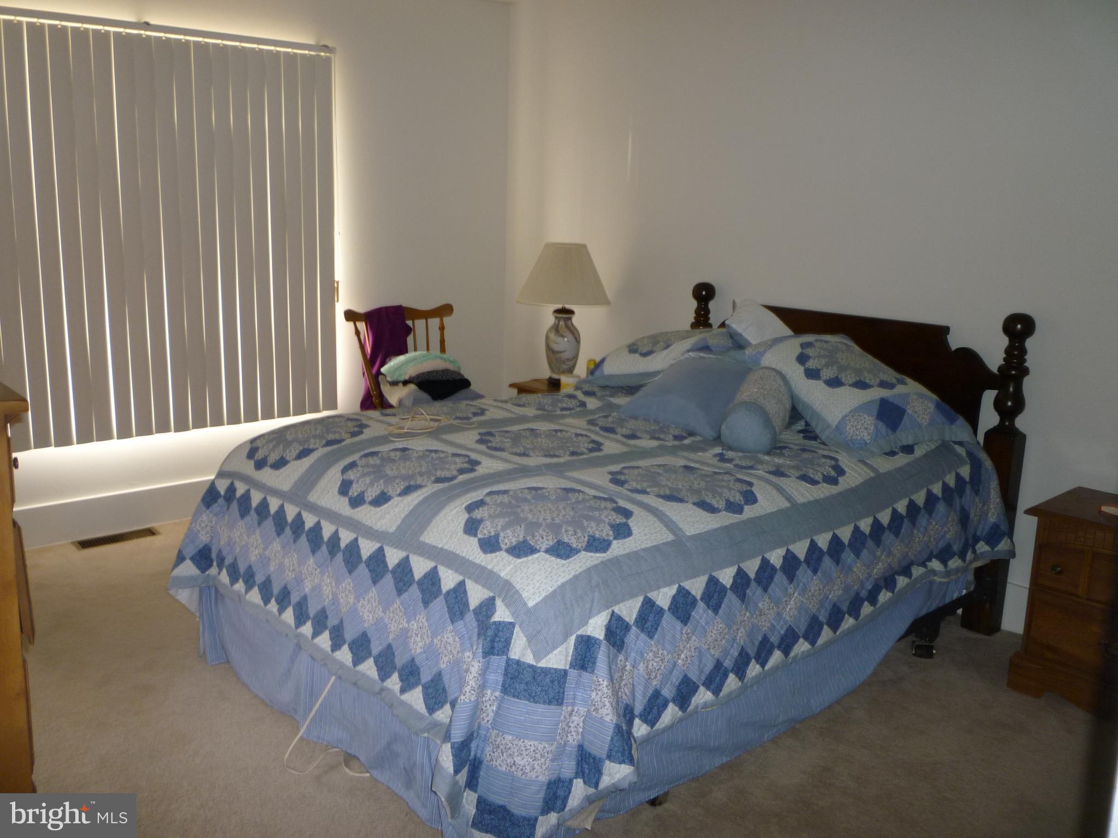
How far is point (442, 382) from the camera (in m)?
3.824
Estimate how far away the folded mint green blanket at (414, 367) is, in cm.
412.8
